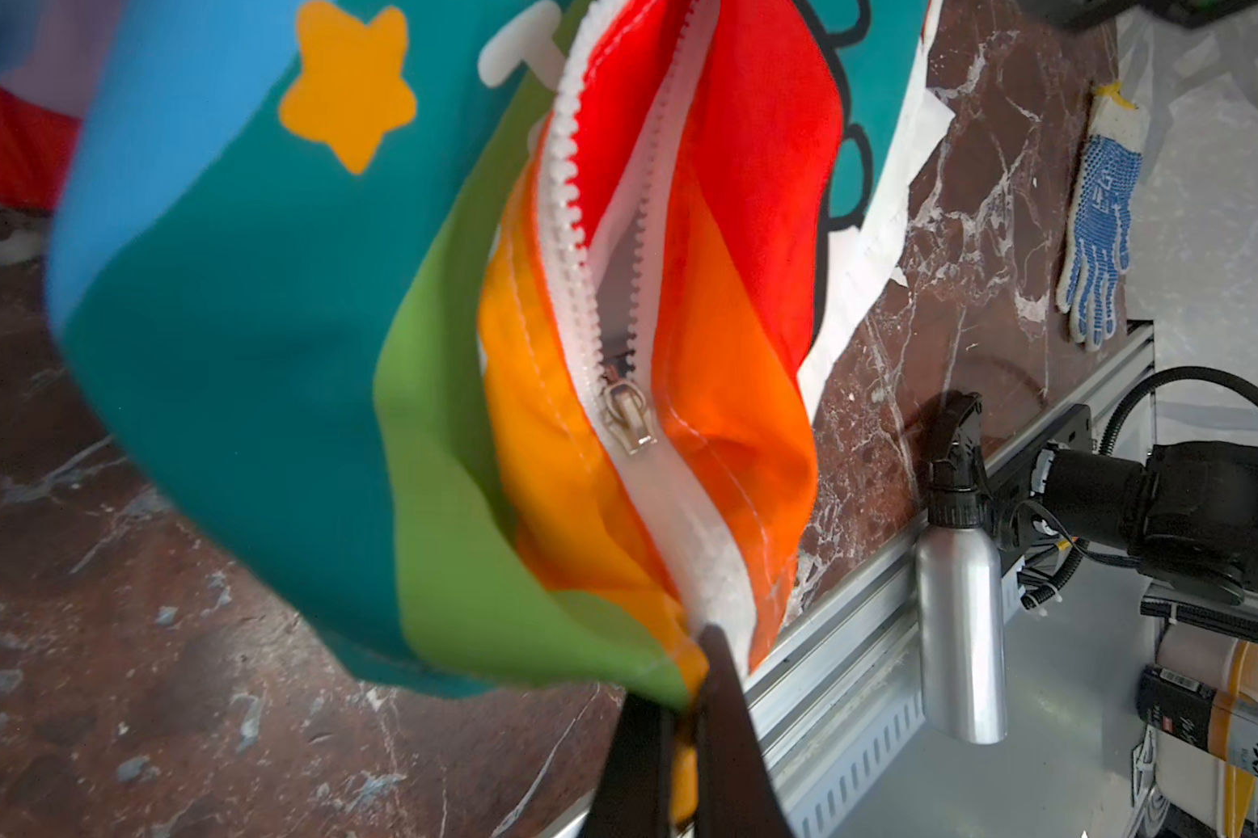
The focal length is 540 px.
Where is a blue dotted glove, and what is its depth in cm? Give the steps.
Location: (1099, 221)
Edge pixels: (1081, 343), (1121, 94)
Apparent size = √((1121 - 1081)² + (343 - 94)²) = 252 px
Physical size ≈ 21.7 cm
Depth = focal length × physical size / apparent size = 540 × 21.7 / 252 = 46.5 cm
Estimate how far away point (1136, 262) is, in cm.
61.8
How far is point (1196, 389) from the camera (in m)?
0.611
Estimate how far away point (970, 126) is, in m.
0.376
